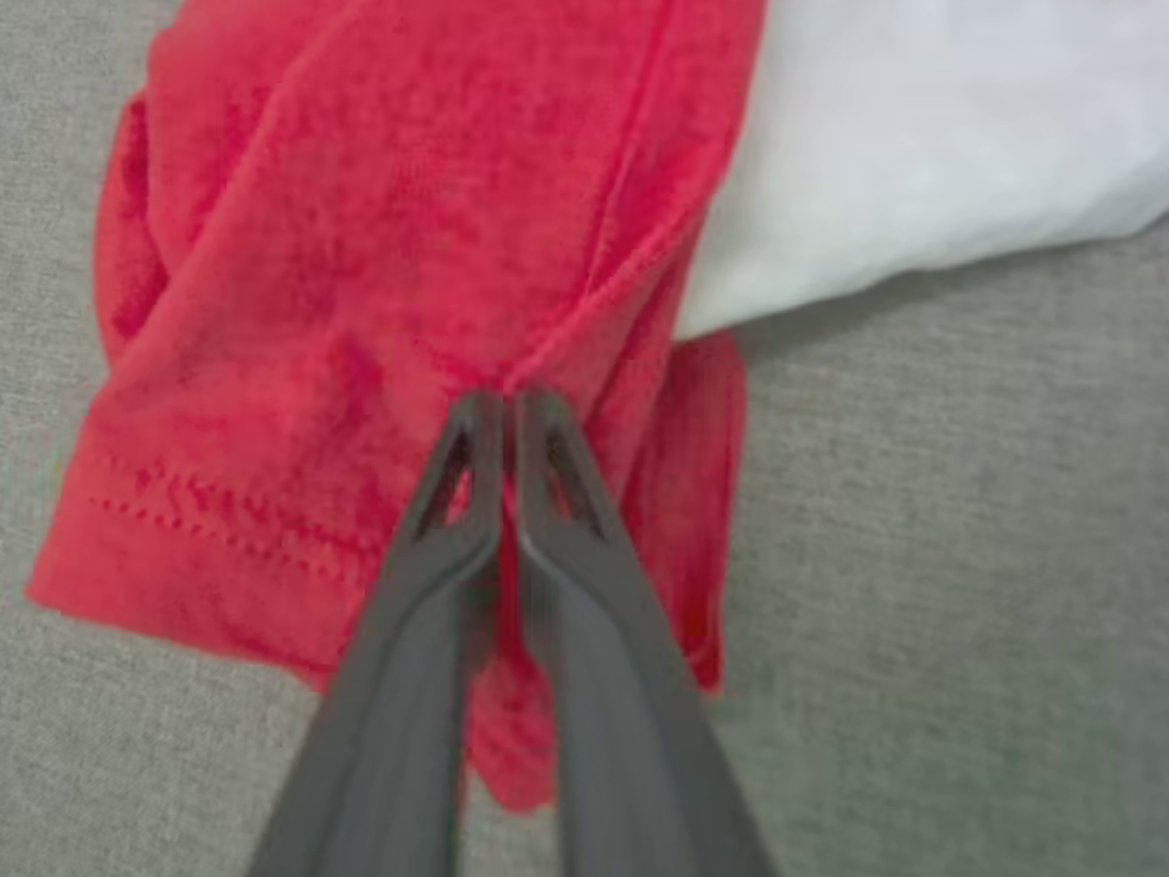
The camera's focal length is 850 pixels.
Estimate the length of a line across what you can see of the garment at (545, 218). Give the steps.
Physical span: about 17.2 cm
Endpoints: (99, 218), (1150, 218)
Apparent span = 1150 - 99 = 1051 px
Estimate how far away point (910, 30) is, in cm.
12.7
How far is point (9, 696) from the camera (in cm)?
17.4
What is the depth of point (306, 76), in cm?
11.9
